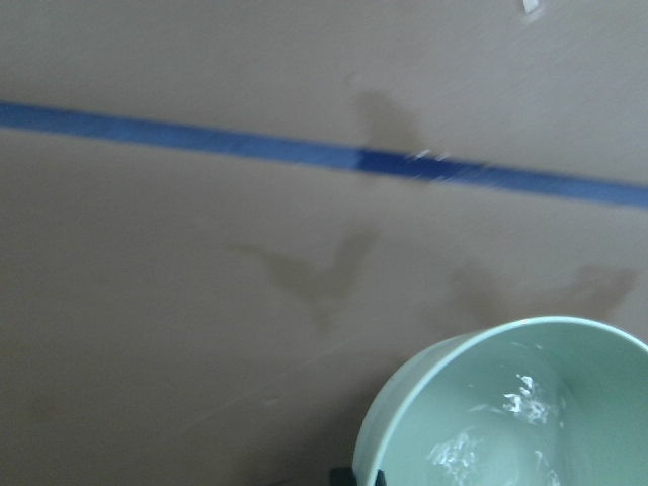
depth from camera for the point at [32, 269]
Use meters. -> 0.175 m
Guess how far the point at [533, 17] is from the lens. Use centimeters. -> 20.5 cm
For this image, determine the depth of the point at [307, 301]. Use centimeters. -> 18.8 cm
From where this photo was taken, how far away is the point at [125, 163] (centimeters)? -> 18.1 cm
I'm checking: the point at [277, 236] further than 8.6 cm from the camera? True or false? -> true
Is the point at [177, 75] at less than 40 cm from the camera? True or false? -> true
